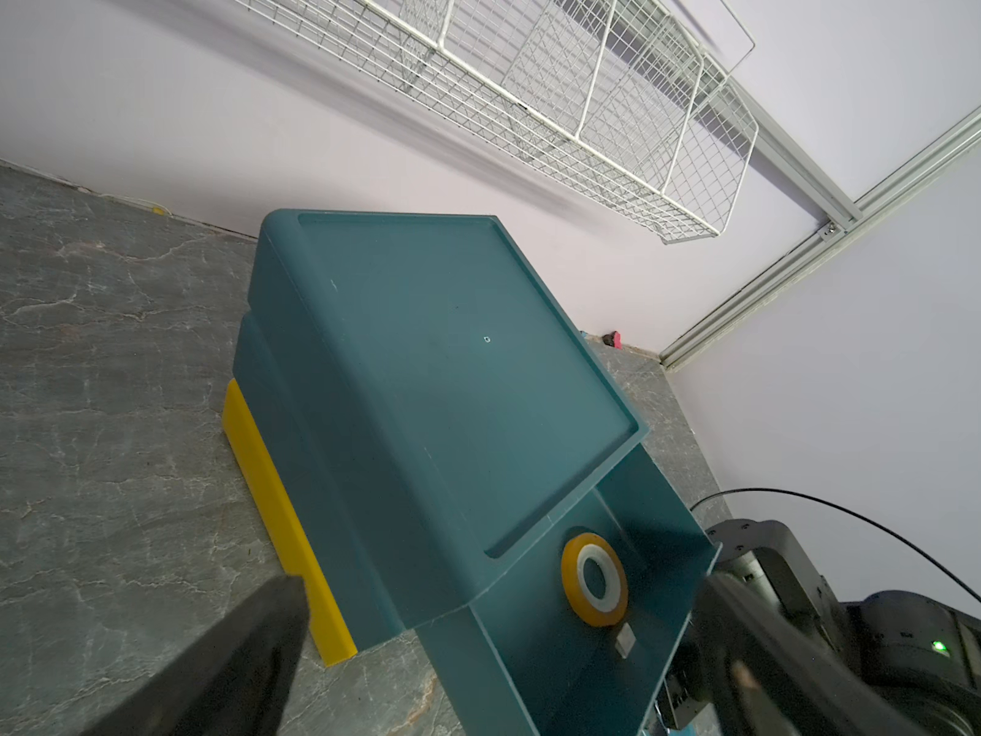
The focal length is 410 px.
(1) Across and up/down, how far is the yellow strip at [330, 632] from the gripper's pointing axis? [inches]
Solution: left 4.4 and down 7.5
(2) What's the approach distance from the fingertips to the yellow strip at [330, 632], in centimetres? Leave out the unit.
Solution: 11.0
